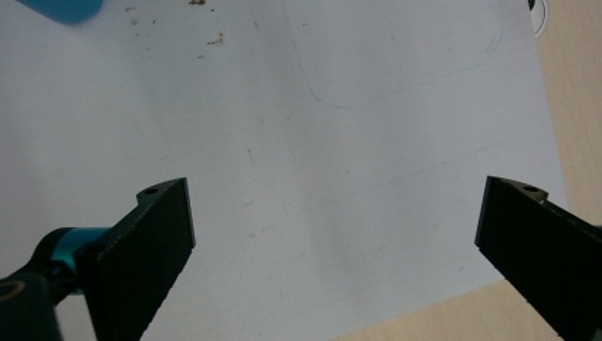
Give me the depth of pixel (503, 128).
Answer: 27.3 centimetres
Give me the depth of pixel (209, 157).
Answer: 25.5 centimetres
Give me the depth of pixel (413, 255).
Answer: 27.7 centimetres
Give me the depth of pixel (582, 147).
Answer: 29.3 centimetres
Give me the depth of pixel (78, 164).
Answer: 24.8 centimetres
